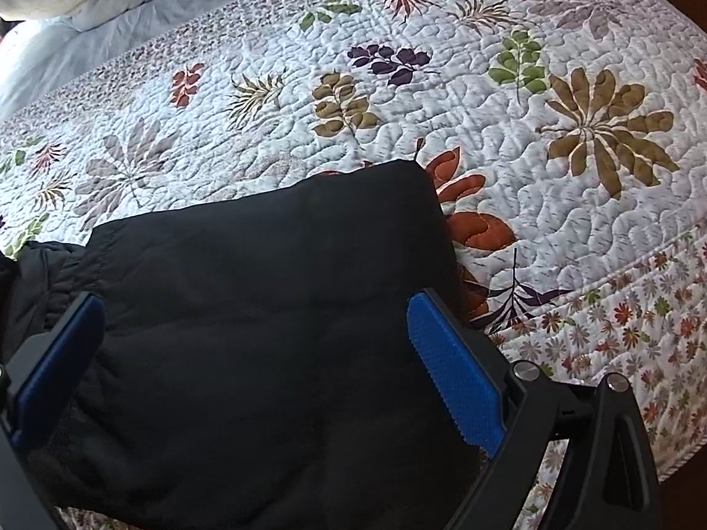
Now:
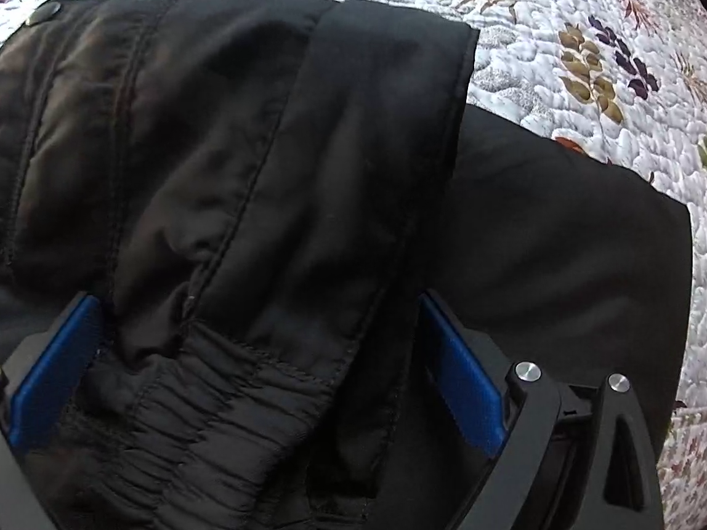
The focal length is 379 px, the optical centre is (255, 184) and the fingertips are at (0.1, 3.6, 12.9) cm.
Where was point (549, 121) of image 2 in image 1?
[301, 170]
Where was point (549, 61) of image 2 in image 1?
[304, 122]
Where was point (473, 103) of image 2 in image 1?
[241, 195]
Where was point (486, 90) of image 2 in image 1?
[252, 178]
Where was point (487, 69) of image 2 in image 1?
[254, 162]
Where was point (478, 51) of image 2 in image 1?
[247, 154]
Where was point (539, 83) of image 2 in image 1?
[294, 146]
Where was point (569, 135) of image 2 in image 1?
[321, 169]
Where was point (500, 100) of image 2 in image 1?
[261, 180]
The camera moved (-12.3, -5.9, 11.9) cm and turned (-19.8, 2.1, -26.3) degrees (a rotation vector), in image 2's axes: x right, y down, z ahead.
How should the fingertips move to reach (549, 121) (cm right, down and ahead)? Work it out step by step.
Match in image 1: (301, 170)
Lens distortion: too large to triangulate
Depth by eye ≈ 17.3 cm
Right of the camera ≈ 17.5 cm
Down from the camera ≈ -3.7 cm
From the fingertips = (right, down, depth) - fingertips = (17.5, -3.7, 17.3) - (0.1, 3.6, 12.9) = (17.4, -7.3, 4.4) cm
Between the fingers? no
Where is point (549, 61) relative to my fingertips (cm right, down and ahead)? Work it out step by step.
Match in image 1: (304, 122)
Lens distortion: too large to triangulate
Depth by eye ≈ 19.3 cm
Right of the camera ≈ 20.4 cm
Down from the camera ≈ -8.5 cm
From the fingertips = (right, down, depth) - fingertips = (20.4, -8.5, 19.3) - (0.1, 3.6, 12.9) = (20.3, -12.1, 6.4) cm
Between the fingers? no
